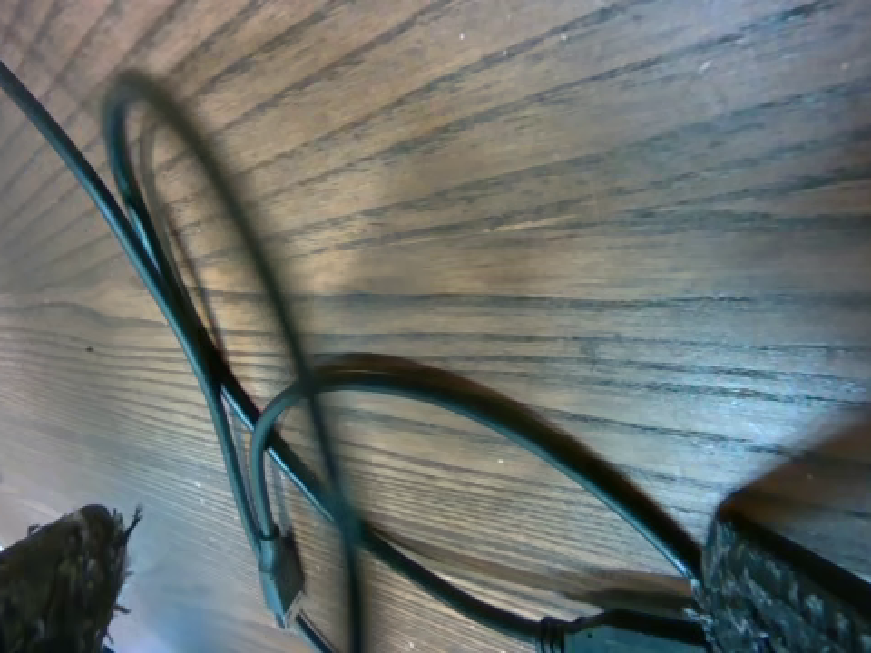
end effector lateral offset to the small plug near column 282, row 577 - left: 5.0 cm
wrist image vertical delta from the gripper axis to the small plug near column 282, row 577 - down: 9.2 cm
